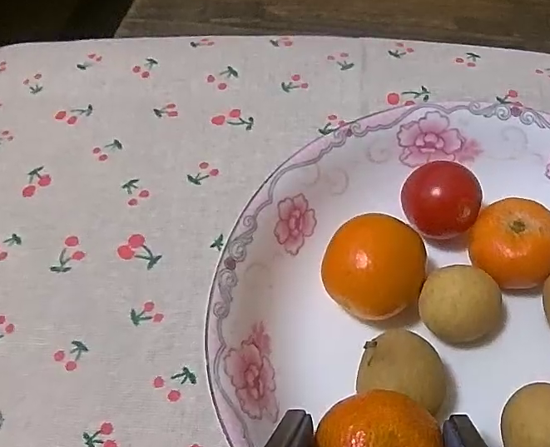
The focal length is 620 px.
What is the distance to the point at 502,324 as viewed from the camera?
206mm

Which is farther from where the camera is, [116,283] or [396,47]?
[396,47]

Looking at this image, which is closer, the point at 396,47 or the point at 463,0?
the point at 396,47

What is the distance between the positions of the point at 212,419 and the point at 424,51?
0.684 ft

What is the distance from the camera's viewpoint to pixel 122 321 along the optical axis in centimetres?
22.4

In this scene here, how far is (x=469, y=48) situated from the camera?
30.2 centimetres

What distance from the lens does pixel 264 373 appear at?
0.615 ft

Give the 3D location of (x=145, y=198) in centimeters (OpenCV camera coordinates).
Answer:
(-5.5, -1.1, 26.0)

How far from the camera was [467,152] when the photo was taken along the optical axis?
237 millimetres

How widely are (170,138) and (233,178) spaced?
1.56 inches

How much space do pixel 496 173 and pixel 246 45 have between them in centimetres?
14.6

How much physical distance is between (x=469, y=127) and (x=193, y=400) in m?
0.145

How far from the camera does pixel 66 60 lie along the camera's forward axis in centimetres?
32.1

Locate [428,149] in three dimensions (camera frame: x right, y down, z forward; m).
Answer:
(0.059, -0.029, 0.236)

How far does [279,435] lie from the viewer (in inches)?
5.27

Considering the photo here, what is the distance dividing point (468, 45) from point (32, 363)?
10.01 inches

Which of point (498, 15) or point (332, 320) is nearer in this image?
point (332, 320)

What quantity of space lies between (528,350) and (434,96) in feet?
0.429

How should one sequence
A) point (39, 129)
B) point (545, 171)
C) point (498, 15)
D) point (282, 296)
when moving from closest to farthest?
1. point (282, 296)
2. point (545, 171)
3. point (39, 129)
4. point (498, 15)

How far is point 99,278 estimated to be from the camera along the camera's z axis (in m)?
0.236

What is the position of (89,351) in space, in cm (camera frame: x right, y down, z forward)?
(-6.9, 4.5, 21.7)

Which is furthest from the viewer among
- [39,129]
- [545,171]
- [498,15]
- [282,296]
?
[498,15]

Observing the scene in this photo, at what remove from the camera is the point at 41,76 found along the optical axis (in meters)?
0.315
